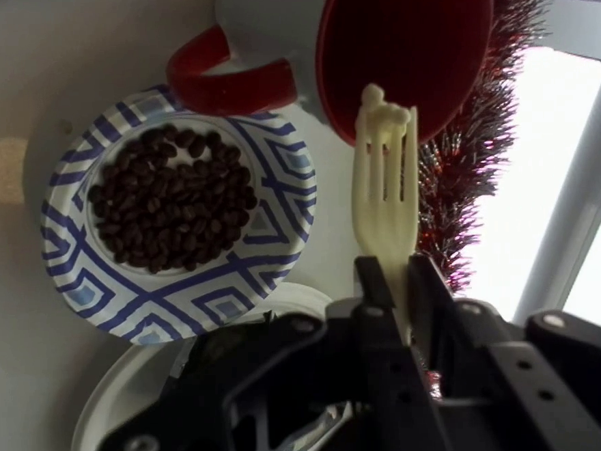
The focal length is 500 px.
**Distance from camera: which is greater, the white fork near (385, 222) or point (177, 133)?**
point (177, 133)

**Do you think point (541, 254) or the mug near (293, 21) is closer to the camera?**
mug near (293, 21)

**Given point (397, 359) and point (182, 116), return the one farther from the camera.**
point (182, 116)

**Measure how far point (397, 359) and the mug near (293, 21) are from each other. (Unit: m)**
0.13

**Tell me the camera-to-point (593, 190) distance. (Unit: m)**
0.43

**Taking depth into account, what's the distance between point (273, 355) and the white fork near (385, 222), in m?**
0.08

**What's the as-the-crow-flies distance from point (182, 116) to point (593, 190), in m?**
0.35

